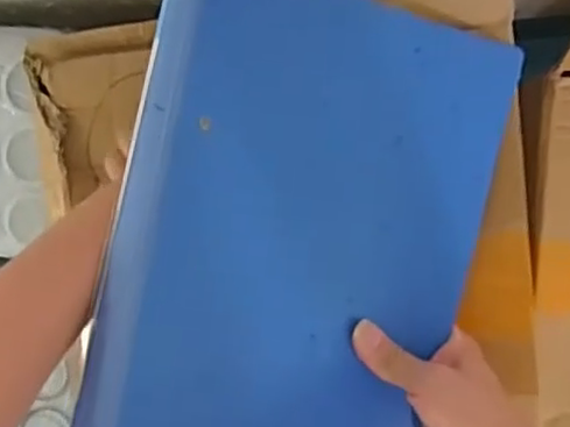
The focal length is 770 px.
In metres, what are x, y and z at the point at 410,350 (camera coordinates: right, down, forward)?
(0.080, 0.088, 0.495)

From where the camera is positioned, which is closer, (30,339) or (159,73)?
(30,339)

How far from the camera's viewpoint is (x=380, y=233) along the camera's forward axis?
19.39 inches

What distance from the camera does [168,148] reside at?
39.4 centimetres

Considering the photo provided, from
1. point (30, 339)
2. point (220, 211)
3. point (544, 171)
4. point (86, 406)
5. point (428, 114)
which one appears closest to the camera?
point (30, 339)

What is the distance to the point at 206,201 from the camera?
41.8 cm

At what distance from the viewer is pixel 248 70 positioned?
42.8 cm

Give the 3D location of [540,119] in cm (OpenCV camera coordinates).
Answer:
(24.9, -9.2, 78.8)

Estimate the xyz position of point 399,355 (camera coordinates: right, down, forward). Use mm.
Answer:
(70, 88, 482)

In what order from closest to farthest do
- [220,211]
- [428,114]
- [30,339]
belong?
[30,339]
[220,211]
[428,114]

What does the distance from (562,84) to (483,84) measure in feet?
1.01

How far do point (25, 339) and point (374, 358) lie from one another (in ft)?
0.76

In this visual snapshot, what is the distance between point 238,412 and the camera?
0.45 m

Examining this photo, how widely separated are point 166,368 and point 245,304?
0.07 meters

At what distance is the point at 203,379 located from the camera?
426mm

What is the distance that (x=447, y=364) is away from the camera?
48.8 cm

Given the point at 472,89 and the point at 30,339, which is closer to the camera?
the point at 30,339

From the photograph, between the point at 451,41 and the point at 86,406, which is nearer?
the point at 86,406

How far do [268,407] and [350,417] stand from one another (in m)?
0.06

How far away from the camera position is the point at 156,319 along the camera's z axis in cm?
39.7

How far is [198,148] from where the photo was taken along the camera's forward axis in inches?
16.07

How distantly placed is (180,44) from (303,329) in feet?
0.62

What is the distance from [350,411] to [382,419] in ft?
0.08
